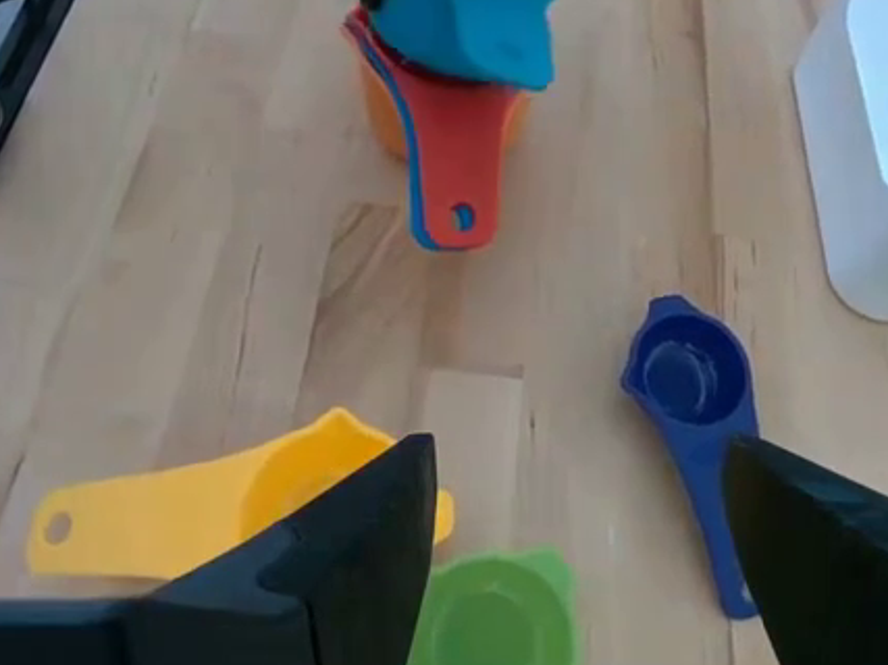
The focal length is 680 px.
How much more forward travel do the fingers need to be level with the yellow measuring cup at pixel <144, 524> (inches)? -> 3.7 inches
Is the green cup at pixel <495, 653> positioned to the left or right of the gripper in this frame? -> left
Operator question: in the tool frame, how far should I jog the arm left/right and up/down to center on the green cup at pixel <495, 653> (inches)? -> left 0.9 inches, down 5.1 inches
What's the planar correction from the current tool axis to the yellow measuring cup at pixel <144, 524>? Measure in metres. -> left 0.140 metres, down 0.081 metres
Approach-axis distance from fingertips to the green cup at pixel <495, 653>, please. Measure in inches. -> 3.4 inches
